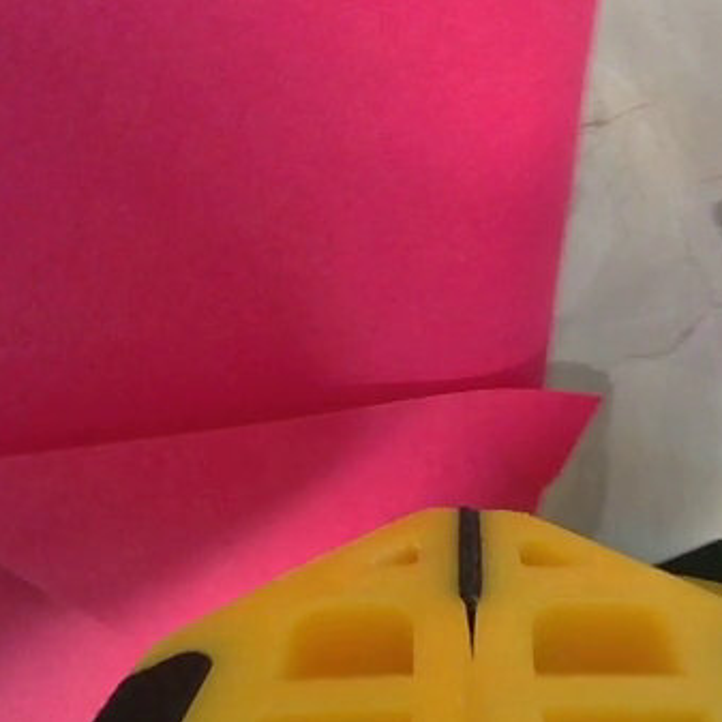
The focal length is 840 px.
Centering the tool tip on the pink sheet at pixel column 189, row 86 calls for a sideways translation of 3.0 cm to the left.
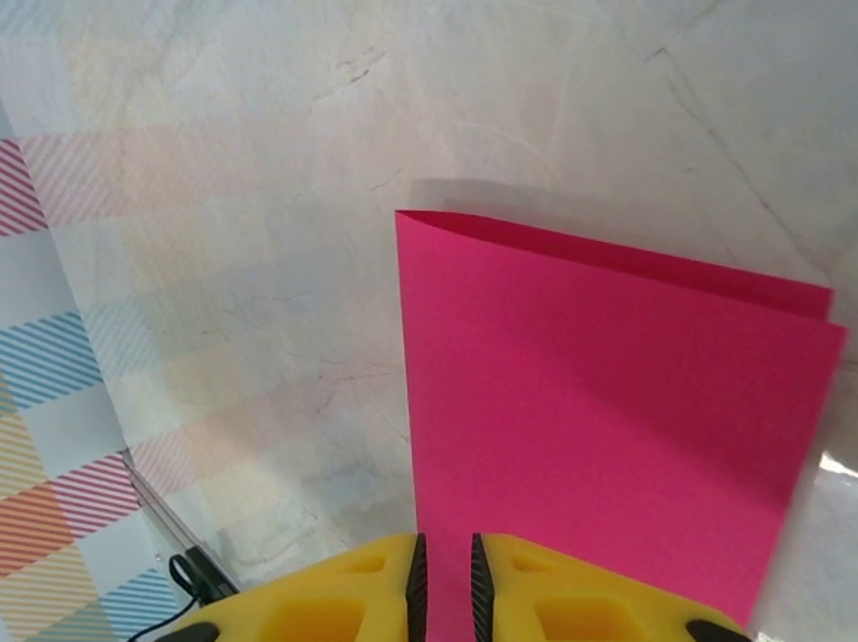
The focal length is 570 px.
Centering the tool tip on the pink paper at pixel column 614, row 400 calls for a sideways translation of 3.3 cm to the right.
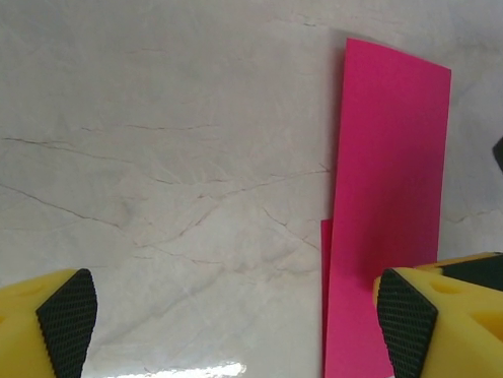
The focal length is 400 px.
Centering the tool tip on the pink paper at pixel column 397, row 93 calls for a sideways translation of 10.2 cm to the right.
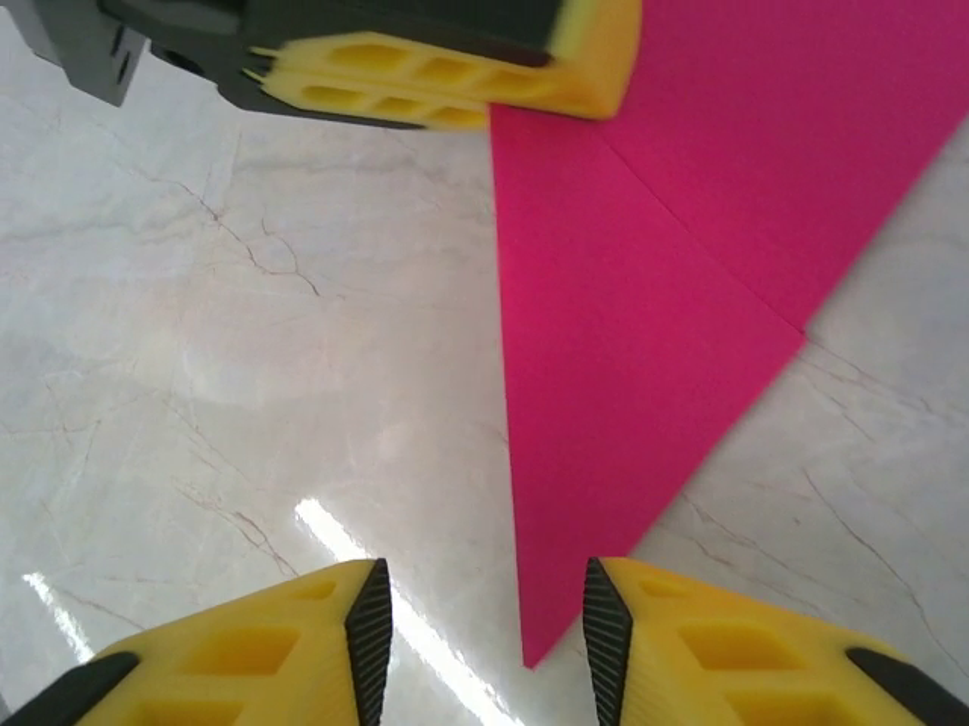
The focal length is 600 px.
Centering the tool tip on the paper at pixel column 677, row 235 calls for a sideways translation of 4.1 cm to the right.
